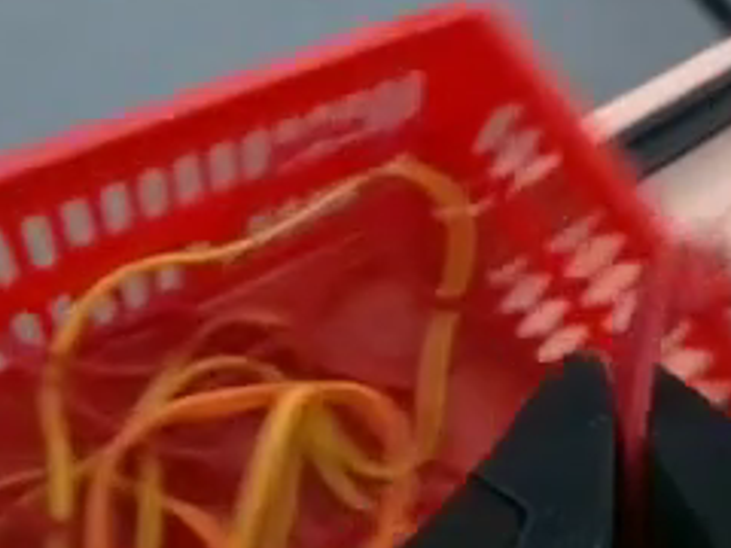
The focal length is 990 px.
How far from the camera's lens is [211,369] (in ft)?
0.673

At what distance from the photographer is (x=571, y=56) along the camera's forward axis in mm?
1605

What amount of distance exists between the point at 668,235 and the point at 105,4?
4.814ft

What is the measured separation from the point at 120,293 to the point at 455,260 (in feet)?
0.230

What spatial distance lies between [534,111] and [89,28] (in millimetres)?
1411

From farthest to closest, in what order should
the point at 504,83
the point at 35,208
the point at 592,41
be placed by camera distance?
the point at 592,41
the point at 504,83
the point at 35,208

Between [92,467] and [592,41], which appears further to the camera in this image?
[592,41]

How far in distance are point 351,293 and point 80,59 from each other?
4.437 ft

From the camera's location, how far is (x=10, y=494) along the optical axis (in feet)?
0.635

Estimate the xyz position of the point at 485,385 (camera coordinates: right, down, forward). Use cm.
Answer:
(2.7, 2.4, 21.7)

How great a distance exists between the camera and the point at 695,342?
0.184 meters

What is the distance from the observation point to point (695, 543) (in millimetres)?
67

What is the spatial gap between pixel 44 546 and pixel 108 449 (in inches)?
0.76

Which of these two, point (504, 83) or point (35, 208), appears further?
point (504, 83)

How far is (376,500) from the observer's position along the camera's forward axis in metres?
0.201

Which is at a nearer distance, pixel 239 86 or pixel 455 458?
pixel 239 86

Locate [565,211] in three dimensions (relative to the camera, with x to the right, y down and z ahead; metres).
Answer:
(0.041, -0.013, 0.199)

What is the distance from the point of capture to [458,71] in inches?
8.12

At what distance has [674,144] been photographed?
0.435m

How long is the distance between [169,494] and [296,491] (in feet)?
0.078

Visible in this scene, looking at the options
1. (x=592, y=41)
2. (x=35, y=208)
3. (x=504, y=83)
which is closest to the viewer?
(x=35, y=208)

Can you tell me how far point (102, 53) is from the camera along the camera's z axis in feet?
4.866

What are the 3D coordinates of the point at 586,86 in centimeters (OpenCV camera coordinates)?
(36.3, -30.7, 157.4)
